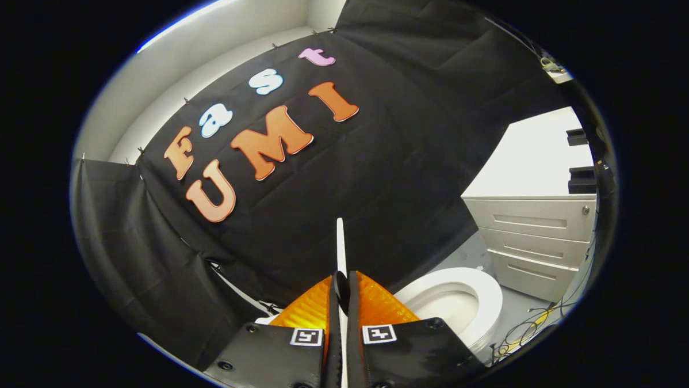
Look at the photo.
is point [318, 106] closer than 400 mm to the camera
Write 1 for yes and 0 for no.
0
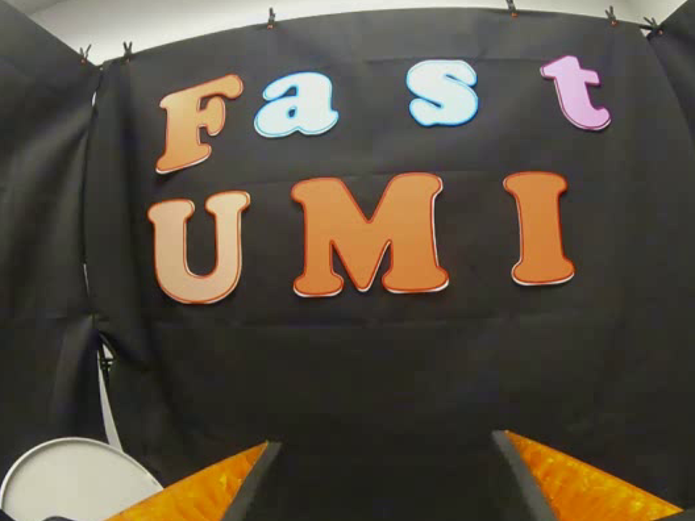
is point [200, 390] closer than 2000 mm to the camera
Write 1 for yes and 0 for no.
1
